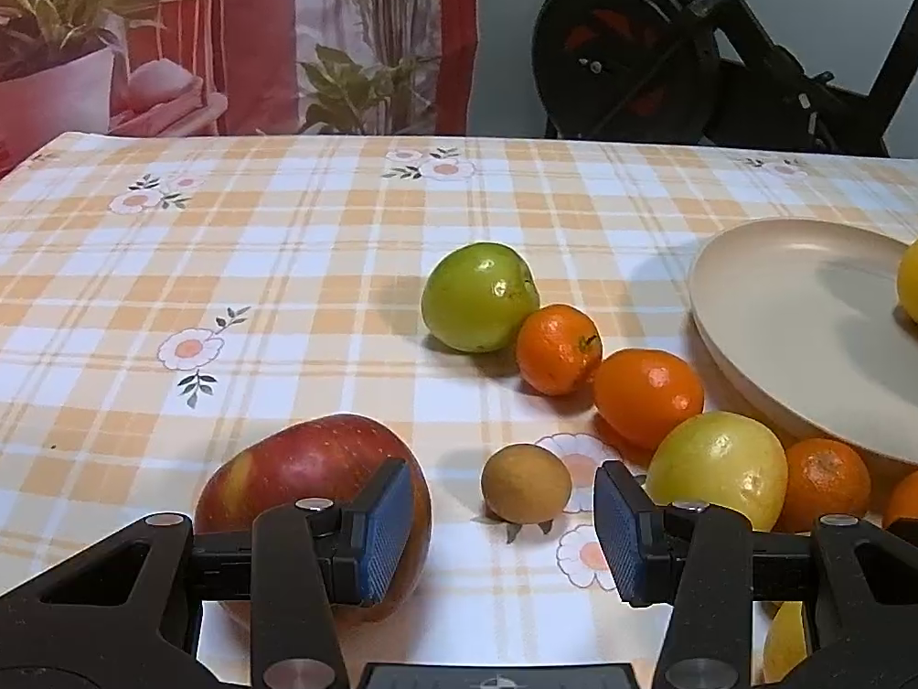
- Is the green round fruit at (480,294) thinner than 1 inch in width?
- no
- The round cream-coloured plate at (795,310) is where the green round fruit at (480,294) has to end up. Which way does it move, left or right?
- right
